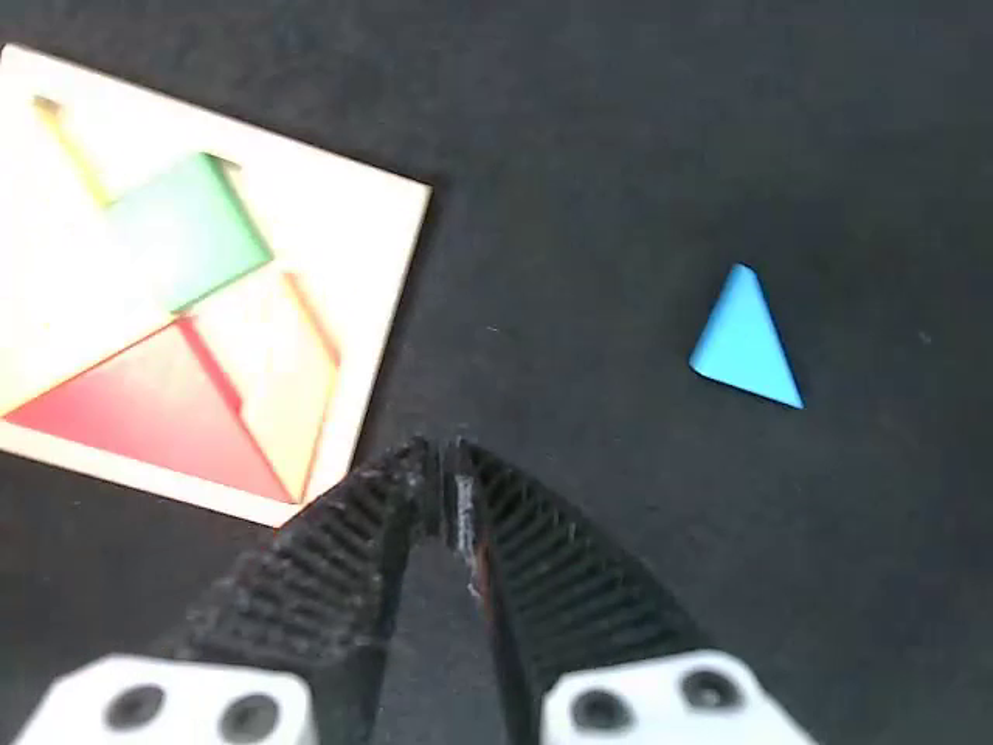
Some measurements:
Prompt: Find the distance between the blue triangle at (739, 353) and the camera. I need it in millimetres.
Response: 215 millimetres

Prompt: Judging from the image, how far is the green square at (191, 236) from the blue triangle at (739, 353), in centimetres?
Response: 17 centimetres

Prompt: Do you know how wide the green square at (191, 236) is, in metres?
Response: 0.04 metres

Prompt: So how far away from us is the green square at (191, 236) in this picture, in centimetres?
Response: 21 centimetres

